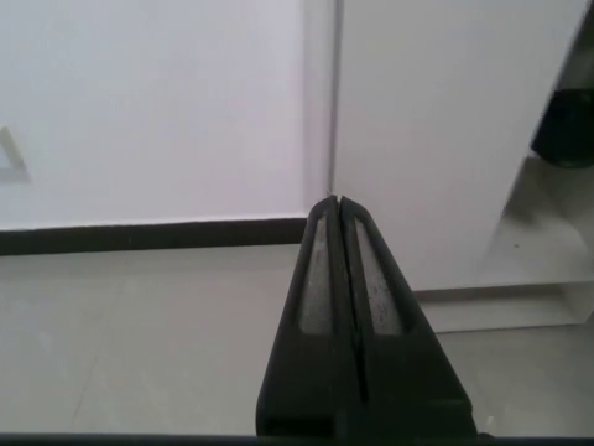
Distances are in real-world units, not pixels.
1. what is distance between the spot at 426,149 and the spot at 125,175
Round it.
Roughly 0.62 m in a straight line.
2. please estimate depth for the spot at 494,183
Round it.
Somewhere near 0.58 m.
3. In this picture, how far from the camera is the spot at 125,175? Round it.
Maybe 0.85 m.
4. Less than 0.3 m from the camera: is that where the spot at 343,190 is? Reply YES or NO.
NO.
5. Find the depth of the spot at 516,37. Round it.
I'd estimate 0.45 m.
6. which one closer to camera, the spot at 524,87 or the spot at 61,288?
Should be the spot at 524,87.
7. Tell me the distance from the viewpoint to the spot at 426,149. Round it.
Close to 0.53 m.
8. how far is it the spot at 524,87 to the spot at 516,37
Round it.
They're about 0.07 m apart.
